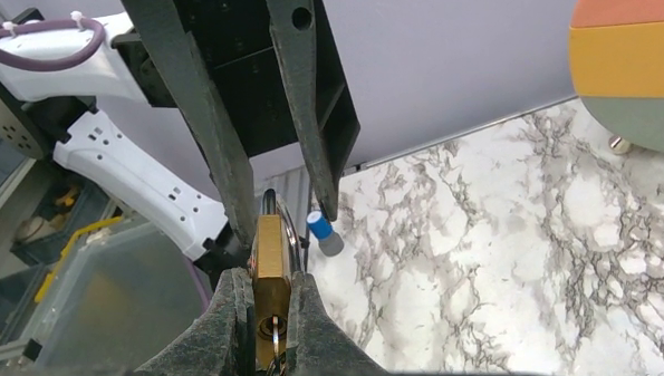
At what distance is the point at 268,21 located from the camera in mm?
209

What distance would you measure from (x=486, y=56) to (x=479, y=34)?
1.43 inches

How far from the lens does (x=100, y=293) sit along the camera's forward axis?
83.4 centimetres

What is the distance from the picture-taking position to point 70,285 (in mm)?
898

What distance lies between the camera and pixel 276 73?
0.22 metres

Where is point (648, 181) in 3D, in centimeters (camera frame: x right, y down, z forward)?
(34.4, -0.6, 55.2)

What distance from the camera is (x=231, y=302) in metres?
0.11

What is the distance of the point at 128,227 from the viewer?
96.8 centimetres

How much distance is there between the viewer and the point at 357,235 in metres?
0.68

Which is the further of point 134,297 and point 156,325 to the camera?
point 134,297

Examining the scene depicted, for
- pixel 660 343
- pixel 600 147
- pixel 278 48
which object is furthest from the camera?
pixel 600 147

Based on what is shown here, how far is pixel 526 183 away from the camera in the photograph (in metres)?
0.62

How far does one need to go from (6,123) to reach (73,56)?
0.521 ft

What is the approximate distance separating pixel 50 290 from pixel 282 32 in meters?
0.94

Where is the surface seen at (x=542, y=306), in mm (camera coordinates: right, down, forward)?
(209, 118, 491)

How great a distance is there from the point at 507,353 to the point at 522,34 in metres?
0.45

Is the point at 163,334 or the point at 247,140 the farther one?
the point at 163,334

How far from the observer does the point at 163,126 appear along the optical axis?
81.0 cm

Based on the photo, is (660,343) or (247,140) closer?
(247,140)

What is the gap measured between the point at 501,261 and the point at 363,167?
12.60 inches

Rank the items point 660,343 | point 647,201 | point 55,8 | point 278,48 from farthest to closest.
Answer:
point 55,8, point 647,201, point 660,343, point 278,48

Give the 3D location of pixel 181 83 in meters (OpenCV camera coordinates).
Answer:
(-0.061, -0.042, 0.194)

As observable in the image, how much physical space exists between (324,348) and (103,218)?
3.04 m
